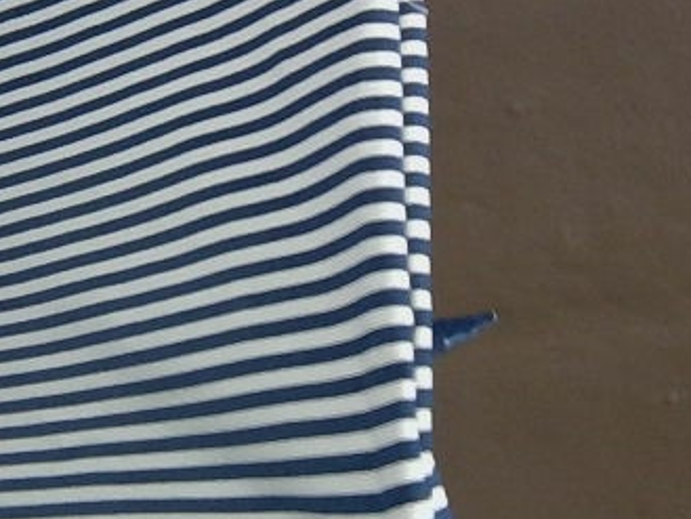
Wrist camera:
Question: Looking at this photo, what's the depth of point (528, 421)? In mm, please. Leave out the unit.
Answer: 267

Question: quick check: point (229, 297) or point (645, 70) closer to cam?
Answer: point (229, 297)

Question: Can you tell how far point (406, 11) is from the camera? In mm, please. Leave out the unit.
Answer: 198

